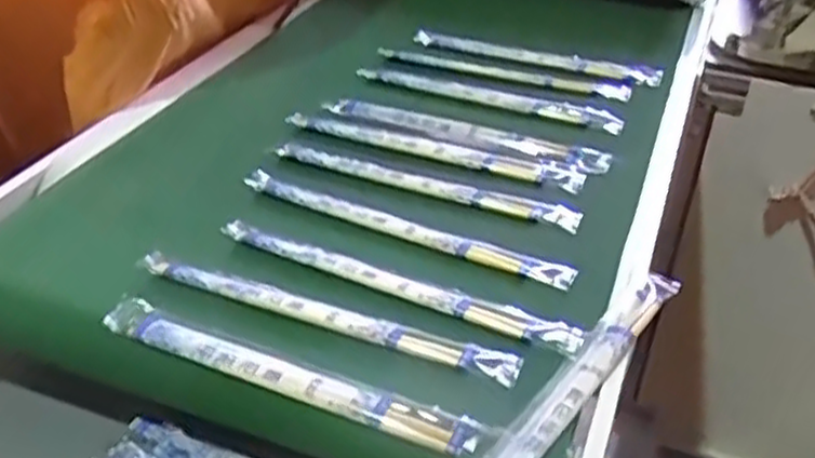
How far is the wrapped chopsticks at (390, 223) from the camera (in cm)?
53.4
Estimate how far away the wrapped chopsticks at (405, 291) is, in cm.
48.9
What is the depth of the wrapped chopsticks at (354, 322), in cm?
46.5
